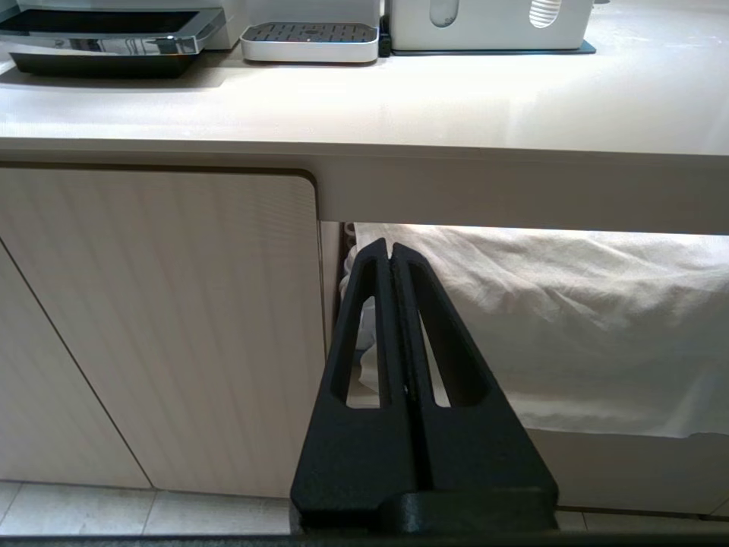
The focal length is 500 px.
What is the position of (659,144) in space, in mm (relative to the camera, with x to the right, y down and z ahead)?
(303, -132, 519)

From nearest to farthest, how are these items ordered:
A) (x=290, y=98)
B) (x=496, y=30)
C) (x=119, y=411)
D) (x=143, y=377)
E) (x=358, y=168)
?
1. (x=358, y=168)
2. (x=290, y=98)
3. (x=496, y=30)
4. (x=143, y=377)
5. (x=119, y=411)

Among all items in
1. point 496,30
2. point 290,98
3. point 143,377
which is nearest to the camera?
point 290,98

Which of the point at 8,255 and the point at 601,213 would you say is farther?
the point at 8,255

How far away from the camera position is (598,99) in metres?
0.605

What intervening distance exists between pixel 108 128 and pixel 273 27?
11.87 inches

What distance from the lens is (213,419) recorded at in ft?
2.904

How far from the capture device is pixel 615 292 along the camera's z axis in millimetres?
822

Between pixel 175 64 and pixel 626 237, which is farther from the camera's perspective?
pixel 626 237

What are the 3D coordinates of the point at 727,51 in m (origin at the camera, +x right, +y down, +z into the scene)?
(0.532, -0.326, 0.745)

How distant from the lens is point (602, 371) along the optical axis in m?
0.854

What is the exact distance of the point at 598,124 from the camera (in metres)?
0.554

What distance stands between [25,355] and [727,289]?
1.131 metres

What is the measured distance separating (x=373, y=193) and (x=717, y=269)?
61.7cm

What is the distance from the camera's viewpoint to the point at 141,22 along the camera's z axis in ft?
2.110

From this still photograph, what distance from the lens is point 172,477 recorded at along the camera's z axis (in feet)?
3.489

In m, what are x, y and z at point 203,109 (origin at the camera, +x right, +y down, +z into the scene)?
(-0.187, -0.189, 0.568)

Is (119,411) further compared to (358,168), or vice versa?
(119,411)

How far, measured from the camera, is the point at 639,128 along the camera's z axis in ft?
1.801

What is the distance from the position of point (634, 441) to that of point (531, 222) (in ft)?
1.864

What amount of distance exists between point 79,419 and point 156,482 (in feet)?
0.880

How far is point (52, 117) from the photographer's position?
0.554 m

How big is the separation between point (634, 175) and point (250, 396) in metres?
0.637
